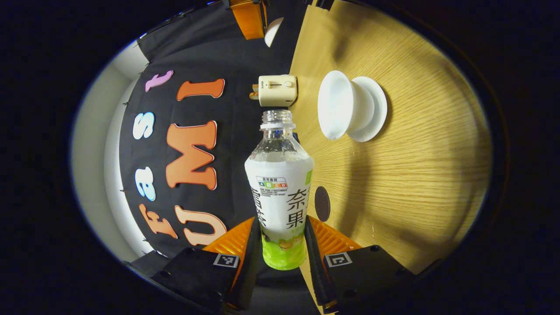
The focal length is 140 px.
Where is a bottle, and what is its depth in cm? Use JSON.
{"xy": [278, 163], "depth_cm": 8.8}
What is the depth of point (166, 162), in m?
0.568
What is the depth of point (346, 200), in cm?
19.6
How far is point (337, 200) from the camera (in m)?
0.225
